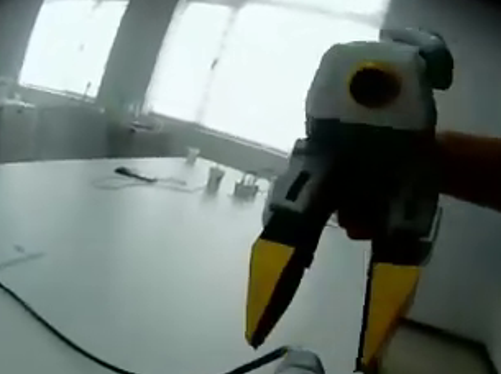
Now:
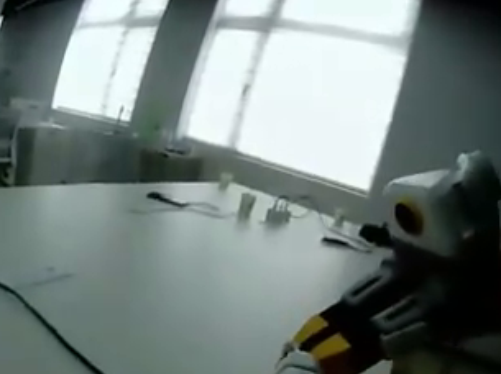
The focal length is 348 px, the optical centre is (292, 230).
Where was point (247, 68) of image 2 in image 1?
[216, 42]
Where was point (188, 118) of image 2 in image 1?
[155, 94]
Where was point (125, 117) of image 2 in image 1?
[92, 93]
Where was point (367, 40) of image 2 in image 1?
[340, 17]
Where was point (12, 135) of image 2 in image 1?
out of view
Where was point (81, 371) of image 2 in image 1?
[56, 352]
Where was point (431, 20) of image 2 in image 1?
[406, 0]
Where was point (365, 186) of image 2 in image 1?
hidden
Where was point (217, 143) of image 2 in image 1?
[184, 118]
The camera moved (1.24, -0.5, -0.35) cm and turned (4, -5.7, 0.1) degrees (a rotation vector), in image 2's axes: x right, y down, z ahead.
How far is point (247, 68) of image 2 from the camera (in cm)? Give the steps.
In image 1: (216, 42)
Lens distortion: too large to triangulate
Depth by eye ≈ 275.7 cm
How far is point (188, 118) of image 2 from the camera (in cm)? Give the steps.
In image 1: (155, 94)
Lens distortion: too large to triangulate
Depth by eye ≈ 300.5 cm
